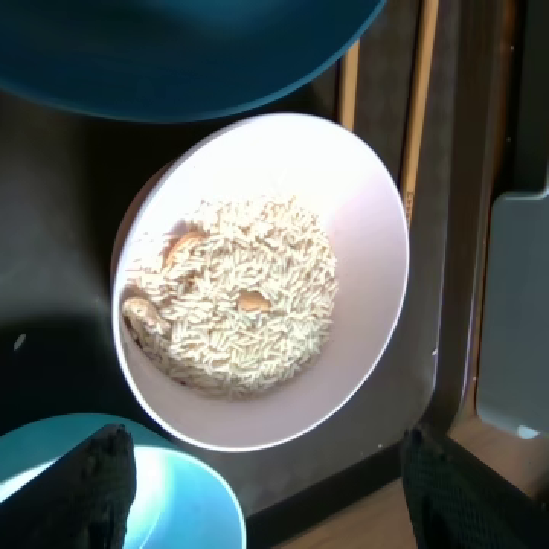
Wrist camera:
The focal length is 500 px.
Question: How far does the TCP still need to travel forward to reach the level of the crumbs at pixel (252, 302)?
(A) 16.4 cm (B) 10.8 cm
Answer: (B)

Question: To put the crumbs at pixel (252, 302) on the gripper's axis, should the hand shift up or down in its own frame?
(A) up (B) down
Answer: (B)

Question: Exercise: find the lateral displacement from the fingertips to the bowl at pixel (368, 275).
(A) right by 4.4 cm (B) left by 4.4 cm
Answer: (A)

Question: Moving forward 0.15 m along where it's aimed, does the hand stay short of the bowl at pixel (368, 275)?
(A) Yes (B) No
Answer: (B)

